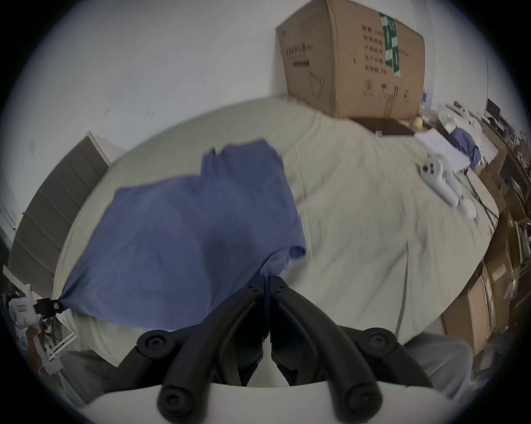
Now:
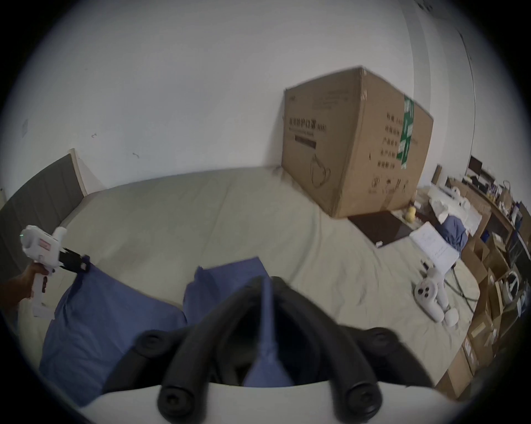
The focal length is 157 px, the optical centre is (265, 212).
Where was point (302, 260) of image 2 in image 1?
[301, 139]
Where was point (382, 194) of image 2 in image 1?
[380, 98]
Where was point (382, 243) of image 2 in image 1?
[381, 132]
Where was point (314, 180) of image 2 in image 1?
[314, 93]
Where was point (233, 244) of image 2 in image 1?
[242, 139]
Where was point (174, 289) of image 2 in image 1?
[193, 173]
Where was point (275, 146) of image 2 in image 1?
[278, 78]
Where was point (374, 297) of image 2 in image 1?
[373, 163]
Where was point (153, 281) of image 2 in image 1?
[176, 176]
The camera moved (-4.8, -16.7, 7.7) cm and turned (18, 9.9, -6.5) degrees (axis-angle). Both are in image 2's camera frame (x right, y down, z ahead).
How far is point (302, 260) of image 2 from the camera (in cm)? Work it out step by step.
Same point in image 1: (301, 139)
Lens distortion: too large to triangulate
Depth ≈ 34.9 cm
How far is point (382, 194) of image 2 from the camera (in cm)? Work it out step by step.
Same point in image 1: (380, 98)
Lens distortion: too large to triangulate
Depth ≈ 49.1 cm
